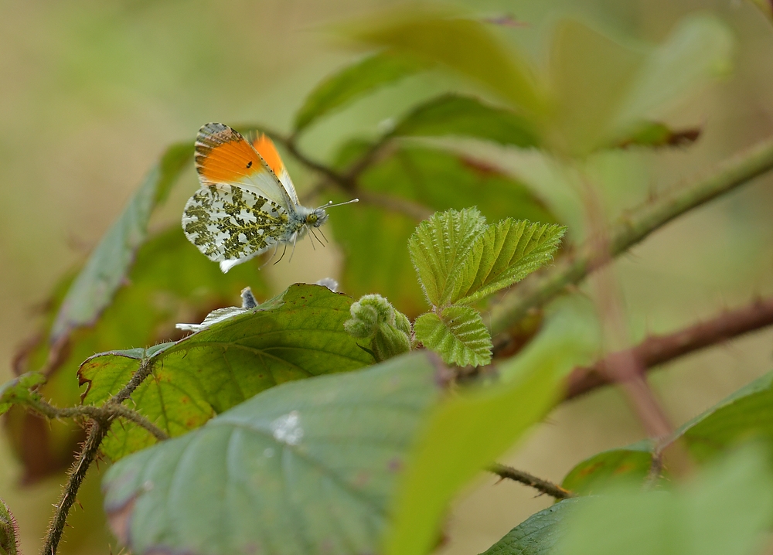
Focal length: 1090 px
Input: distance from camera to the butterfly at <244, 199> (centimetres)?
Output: The depth is 21 centimetres.
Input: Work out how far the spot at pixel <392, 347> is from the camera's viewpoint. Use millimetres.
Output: About 141 millimetres from the camera.
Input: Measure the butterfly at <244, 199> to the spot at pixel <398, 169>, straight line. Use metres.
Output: 0.05 metres
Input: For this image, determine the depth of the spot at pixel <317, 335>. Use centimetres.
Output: Approximately 15 centimetres.
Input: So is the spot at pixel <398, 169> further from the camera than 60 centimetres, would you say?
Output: No
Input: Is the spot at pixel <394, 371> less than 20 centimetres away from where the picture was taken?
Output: Yes
